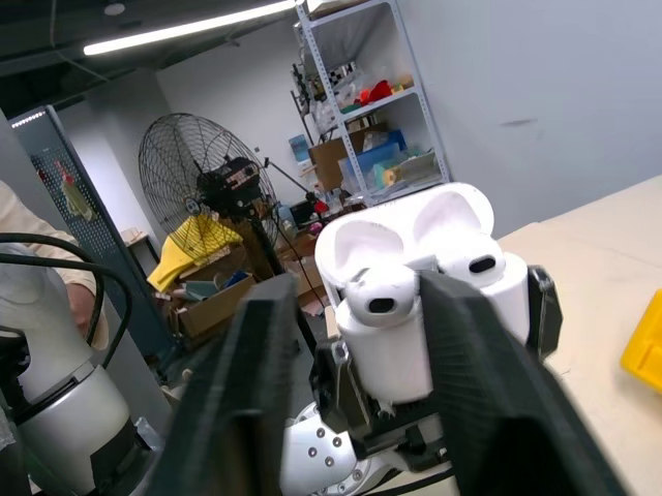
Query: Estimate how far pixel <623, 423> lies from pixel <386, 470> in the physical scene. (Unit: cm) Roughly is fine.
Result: 19 cm.
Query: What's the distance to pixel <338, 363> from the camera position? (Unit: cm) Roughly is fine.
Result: 14 cm.
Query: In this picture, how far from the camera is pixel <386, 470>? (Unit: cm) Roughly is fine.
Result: 28 cm.
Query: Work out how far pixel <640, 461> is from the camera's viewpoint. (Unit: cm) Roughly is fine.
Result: 28 cm.
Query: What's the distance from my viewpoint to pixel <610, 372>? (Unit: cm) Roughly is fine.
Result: 36 cm.
